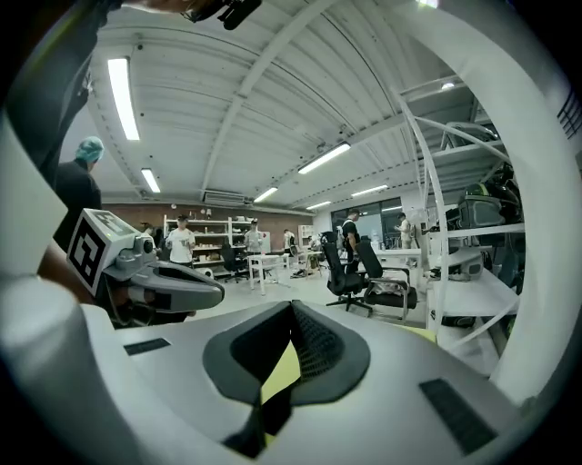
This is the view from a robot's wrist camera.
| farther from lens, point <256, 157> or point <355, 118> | point <256, 157> |
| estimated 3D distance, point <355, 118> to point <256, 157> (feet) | 6.8 |
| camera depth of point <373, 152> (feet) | 8.5 |
